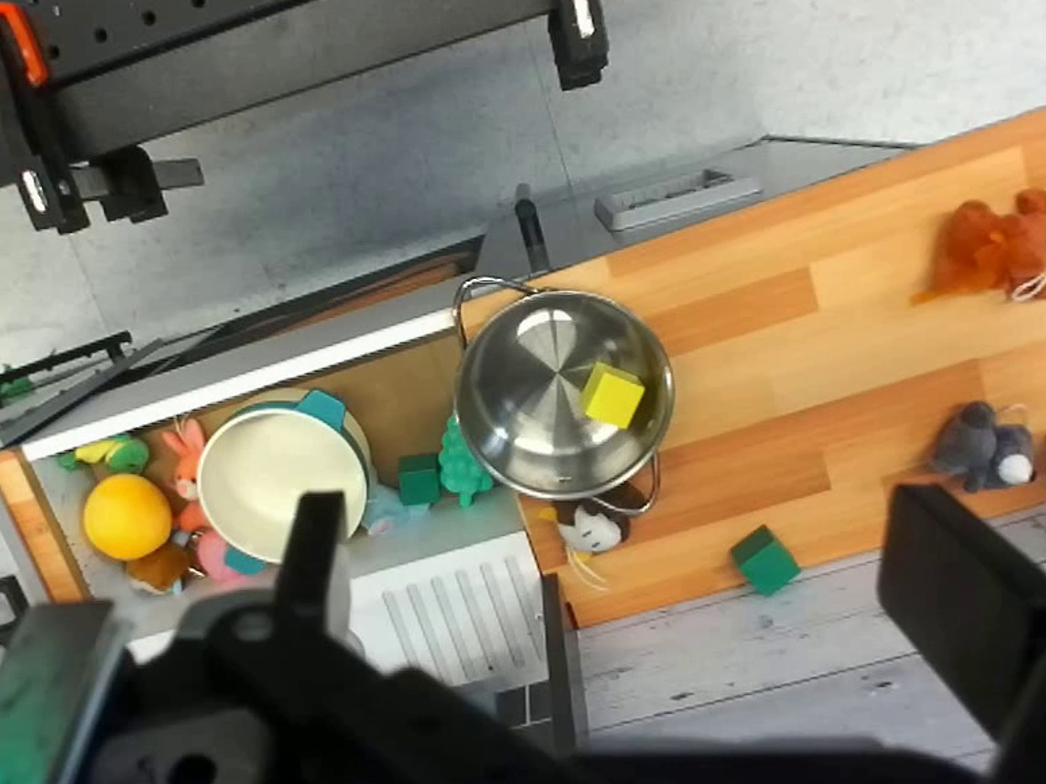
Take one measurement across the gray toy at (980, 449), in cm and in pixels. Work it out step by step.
Real size ~ 6.3 cm
Edge pixels: (945, 427), (1030, 480)
Size in the image = sqrt((1030 - 945)**2 + (480 - 427)**2) = 100 px
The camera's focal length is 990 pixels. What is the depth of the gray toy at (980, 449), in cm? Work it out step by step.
Depth = focal length * real size / size in the image = 990 * 6.3 / 100 = 62.4 cm
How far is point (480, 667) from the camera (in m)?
0.719
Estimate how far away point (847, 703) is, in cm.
58.1
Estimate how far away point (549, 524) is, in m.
0.702
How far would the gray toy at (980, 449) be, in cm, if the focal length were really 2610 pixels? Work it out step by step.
Depth = focal length * real size / size in the image = 2610 * 6.3 / 100 = 164.4 cm
